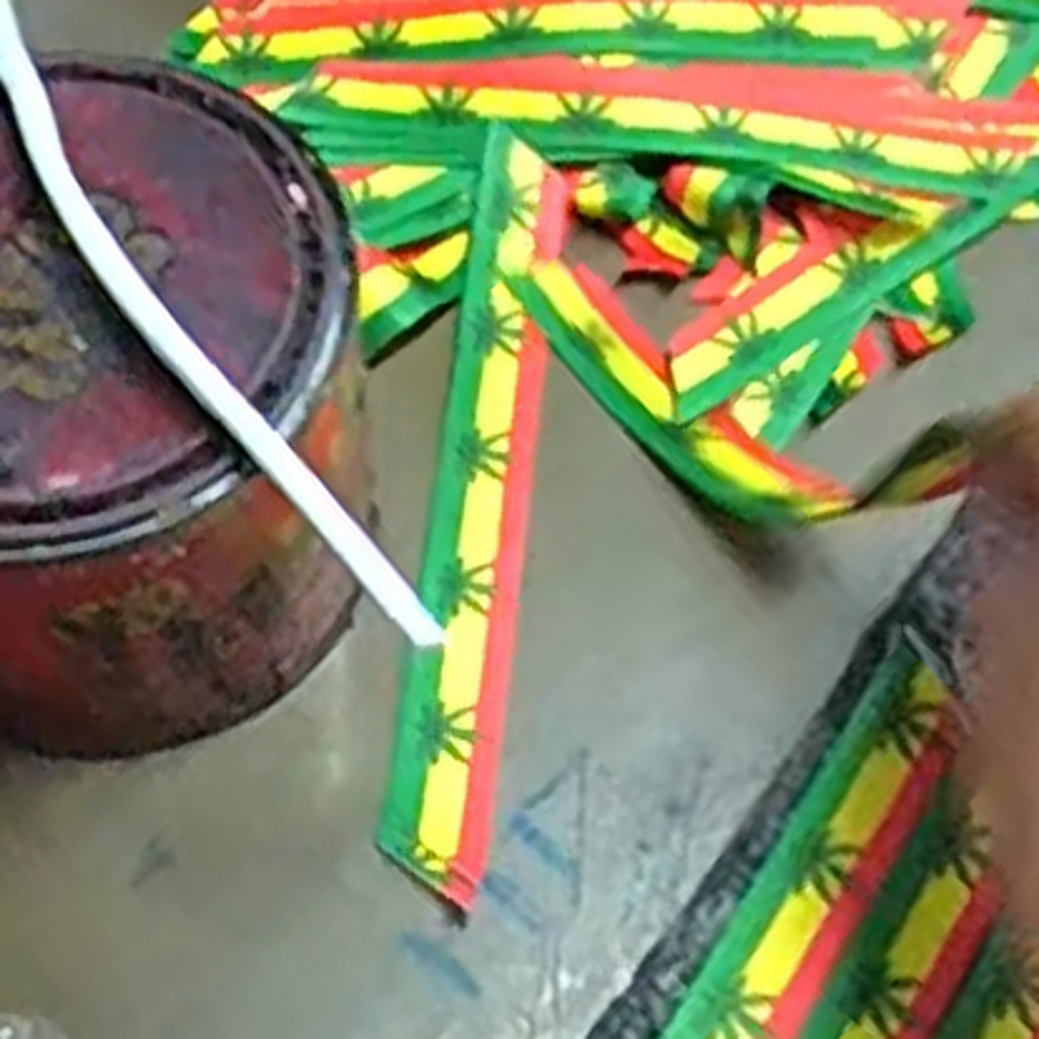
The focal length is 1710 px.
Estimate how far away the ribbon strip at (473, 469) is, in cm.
36.4
